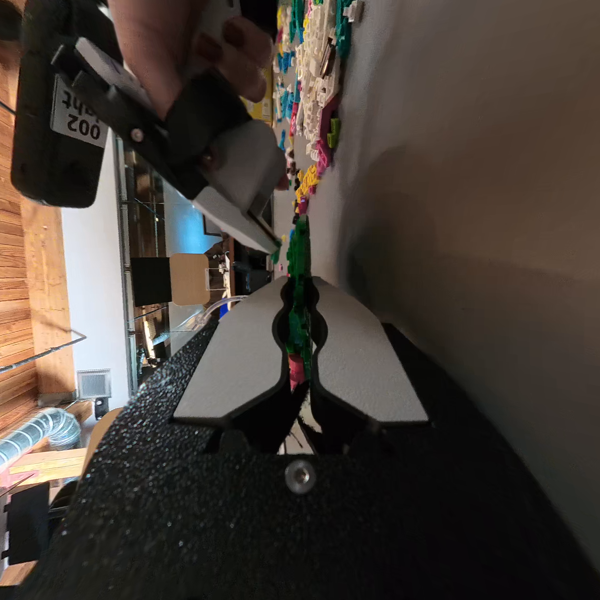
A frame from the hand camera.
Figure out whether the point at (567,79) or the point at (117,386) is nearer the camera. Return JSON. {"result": "point at (567,79)"}
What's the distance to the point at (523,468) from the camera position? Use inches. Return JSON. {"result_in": 2.4}
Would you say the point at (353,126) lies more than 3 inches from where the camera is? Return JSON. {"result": true}
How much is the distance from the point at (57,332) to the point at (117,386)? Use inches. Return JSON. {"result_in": 41.2}
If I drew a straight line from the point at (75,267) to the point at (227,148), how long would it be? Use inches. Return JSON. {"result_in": 173.4}
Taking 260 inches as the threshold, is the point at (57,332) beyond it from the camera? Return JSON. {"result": false}
